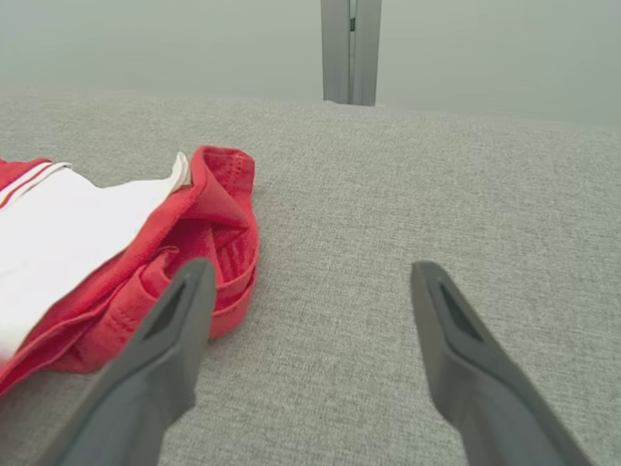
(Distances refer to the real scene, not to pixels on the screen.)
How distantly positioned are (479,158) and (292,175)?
118mm

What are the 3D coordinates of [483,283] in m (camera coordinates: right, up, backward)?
(0.076, -0.022, -0.221)

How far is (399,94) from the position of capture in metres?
0.681

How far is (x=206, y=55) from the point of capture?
714 millimetres

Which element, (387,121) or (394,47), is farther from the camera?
(394,47)

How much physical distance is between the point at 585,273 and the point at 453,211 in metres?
0.068

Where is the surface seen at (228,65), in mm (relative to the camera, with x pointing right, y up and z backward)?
(-119, 243, -714)

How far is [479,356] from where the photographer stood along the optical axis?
81 millimetres

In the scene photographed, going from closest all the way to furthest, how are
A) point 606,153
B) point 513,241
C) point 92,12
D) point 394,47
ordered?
point 513,241
point 606,153
point 394,47
point 92,12

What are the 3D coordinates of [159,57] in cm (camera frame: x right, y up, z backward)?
(-22.6, 26.2, -73.2)

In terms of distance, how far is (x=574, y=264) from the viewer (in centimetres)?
23.0

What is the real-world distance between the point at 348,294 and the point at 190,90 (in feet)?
2.038

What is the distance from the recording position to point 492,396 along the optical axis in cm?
7.5

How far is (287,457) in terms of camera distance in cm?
16.4

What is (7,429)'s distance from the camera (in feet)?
0.572

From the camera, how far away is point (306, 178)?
29.3cm

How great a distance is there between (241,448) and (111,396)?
0.347 ft

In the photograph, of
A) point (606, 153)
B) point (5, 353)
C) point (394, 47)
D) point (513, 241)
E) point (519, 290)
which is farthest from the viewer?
point (394, 47)

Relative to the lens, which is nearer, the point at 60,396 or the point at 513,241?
the point at 60,396

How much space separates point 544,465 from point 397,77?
65.4cm

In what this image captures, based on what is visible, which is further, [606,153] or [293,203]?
[606,153]

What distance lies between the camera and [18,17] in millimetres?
746

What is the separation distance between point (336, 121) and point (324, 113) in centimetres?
2.1
